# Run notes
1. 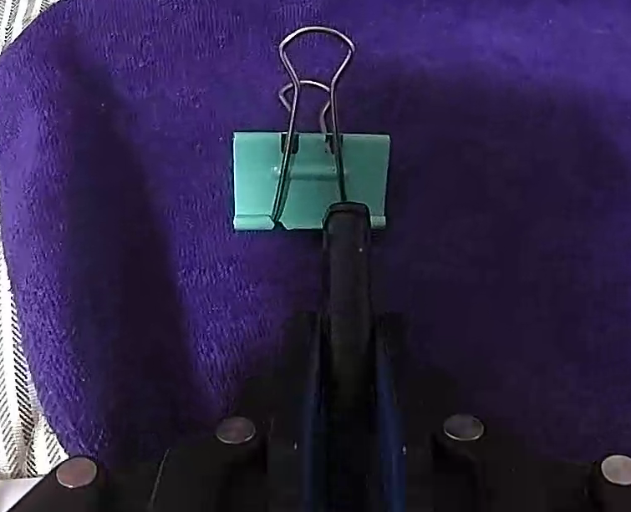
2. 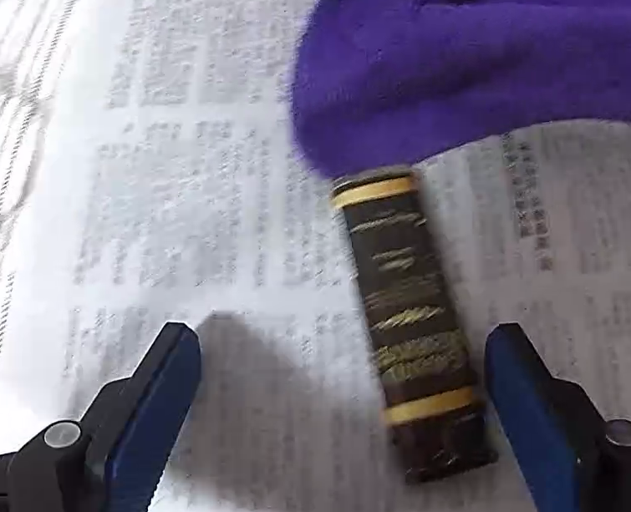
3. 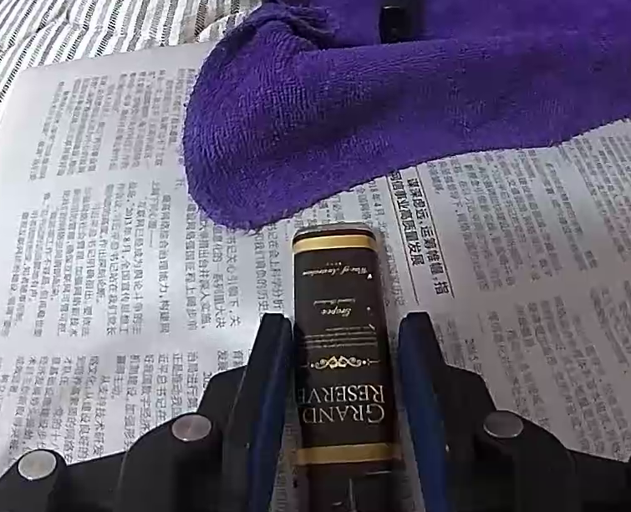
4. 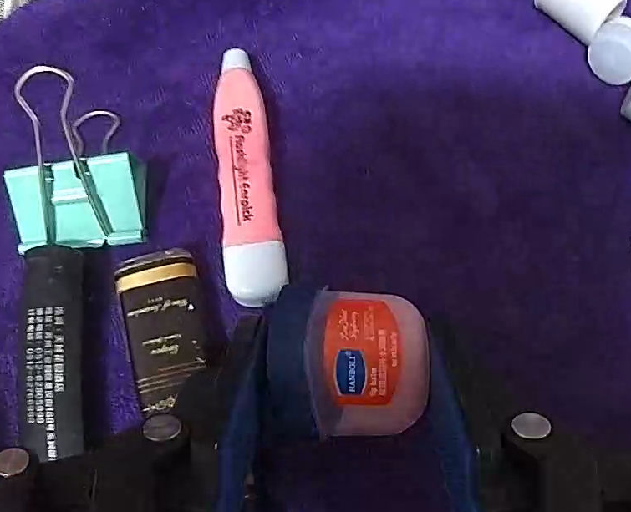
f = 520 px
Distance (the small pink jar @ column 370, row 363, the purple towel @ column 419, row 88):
0.105 metres
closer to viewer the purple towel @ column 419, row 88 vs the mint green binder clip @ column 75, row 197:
the mint green binder clip
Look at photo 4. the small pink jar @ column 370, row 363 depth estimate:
0.110 metres
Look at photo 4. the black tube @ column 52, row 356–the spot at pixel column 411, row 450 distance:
0.096 metres
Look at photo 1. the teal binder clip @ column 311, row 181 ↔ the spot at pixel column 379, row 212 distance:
0.021 metres
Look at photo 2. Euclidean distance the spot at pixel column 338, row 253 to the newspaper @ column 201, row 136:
0.056 metres
